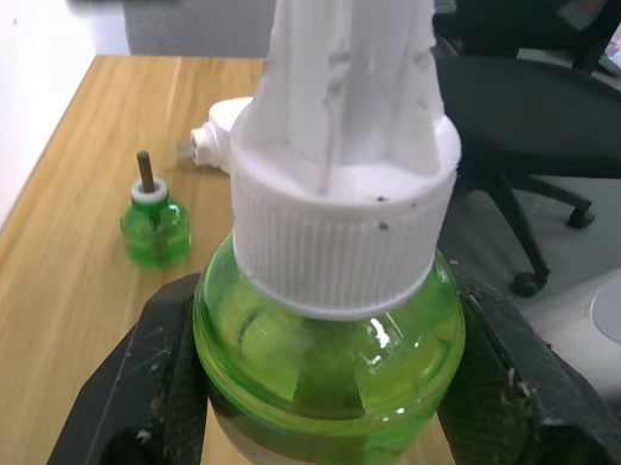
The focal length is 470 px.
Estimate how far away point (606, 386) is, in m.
0.26
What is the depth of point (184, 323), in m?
0.07
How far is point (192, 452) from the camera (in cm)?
6.8
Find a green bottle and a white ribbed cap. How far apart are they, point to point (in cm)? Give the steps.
Green bottle: at (321, 401), depth ≈ 6.1 cm
White ribbed cap: at (351, 245), depth ≈ 5.3 cm
Gap across the image ≈ 2.1 cm
Depth gap = 6.1 - 5.3 = 0.8 cm
Straight-line distance = sqrt(gap across the image^2 + depth gap^2) = sqrt(2.1^2 + 0.8^2) = 2.2 cm
